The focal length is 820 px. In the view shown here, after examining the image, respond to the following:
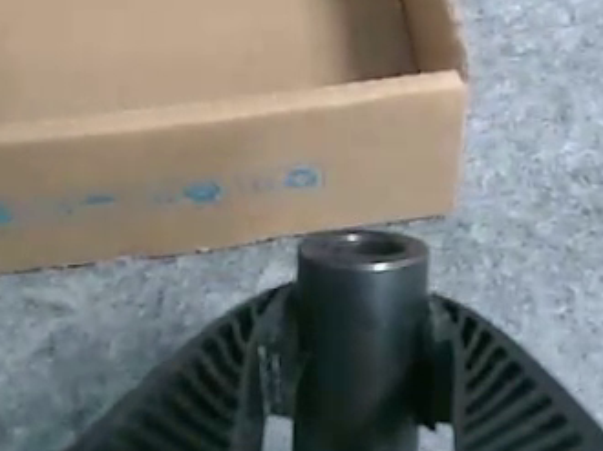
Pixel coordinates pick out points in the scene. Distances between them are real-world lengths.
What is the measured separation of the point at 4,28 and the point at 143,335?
11.8cm

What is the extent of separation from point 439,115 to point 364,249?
0.059 m

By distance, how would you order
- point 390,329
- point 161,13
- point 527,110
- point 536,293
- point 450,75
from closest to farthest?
1. point 390,329
2. point 450,75
3. point 536,293
4. point 527,110
5. point 161,13

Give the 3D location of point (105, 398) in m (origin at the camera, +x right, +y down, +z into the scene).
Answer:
(-0.043, 0.038, 0.193)

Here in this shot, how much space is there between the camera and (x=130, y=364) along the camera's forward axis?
19.6 cm

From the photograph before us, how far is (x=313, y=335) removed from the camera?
11.8 cm

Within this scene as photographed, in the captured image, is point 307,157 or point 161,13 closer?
point 307,157

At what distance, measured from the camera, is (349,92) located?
167 mm

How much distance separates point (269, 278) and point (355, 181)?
0.033 metres

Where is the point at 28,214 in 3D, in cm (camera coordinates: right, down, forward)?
(-6.0, -0.3, 19.2)

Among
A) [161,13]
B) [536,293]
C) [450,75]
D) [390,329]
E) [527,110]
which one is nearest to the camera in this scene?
[390,329]

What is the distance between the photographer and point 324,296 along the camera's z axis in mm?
116

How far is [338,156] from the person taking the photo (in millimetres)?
182

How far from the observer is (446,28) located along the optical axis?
18.4 cm

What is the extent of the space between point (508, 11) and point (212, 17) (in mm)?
92

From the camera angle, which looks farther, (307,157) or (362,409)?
(307,157)

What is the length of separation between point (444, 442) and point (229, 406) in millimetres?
90

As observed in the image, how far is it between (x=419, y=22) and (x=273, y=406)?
0.459ft

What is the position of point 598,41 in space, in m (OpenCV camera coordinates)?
(0.089, -0.055, 0.237)

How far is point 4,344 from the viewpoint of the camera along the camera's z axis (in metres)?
0.202

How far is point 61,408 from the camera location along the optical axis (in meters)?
0.193

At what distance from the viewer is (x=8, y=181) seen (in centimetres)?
18.1

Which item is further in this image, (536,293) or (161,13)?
(161,13)
